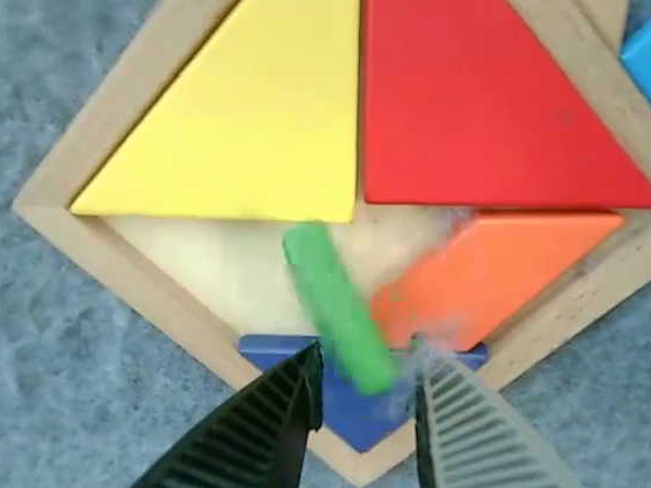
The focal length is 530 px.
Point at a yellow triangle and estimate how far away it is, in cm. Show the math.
Location: (248, 136)
Opposite edges: (213, 217), (216, 30)
Size in pixels = sqrt((216 - 213)^2 + (217 - 30)^2) = 187 px
True size: about 3.9 cm
Distance from the camera = focal length * true size / size in pixels = 530 * 3.9 / 187 = 11.1 cm
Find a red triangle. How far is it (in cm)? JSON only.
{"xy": [476, 118], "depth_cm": 11.3}
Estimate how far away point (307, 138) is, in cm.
11.6
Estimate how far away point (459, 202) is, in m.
0.12
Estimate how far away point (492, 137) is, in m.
0.11
